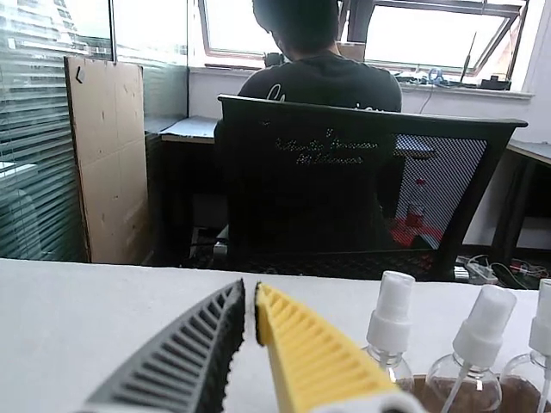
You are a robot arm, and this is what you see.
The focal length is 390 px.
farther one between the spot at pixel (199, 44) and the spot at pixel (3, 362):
the spot at pixel (199, 44)
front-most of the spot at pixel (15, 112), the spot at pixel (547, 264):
the spot at pixel (15, 112)
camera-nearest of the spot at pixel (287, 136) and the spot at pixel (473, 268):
the spot at pixel (287, 136)
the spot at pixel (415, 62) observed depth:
2.23m
